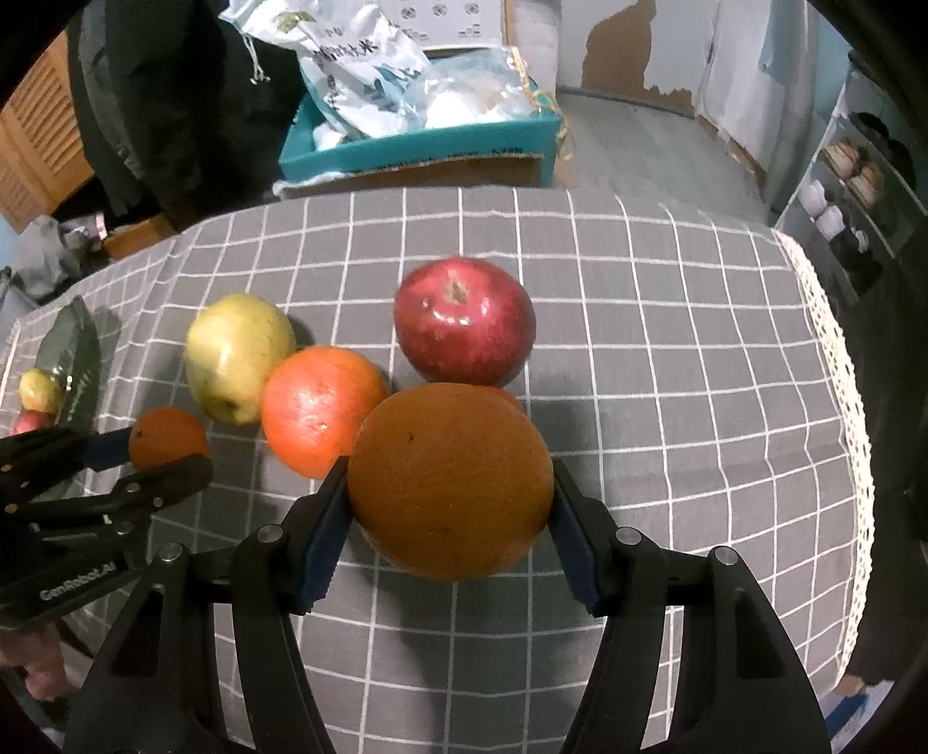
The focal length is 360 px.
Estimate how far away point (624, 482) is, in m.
0.171
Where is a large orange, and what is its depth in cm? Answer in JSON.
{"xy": [449, 470], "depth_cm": 8.3}
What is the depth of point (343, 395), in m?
0.151
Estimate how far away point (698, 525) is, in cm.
15.1
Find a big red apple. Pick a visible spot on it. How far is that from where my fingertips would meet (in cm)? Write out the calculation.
Where the fingertips would meet: pixel (451, 474), depth ≈ 12.9 cm
Big red apple: pixel (462, 315), depth ≈ 15.7 cm
Ahead = object depth - fingertip depth = 15.7 - 12.9 = 2.8 cm
Right of the fingertips ≈ 0.5 cm
Down from the fingertips ≈ -6.3 cm
Straight-line distance = √(ahead² + right² + down²) = √(2.8² + 0.5² + (-6.3)²) = 6.9 cm
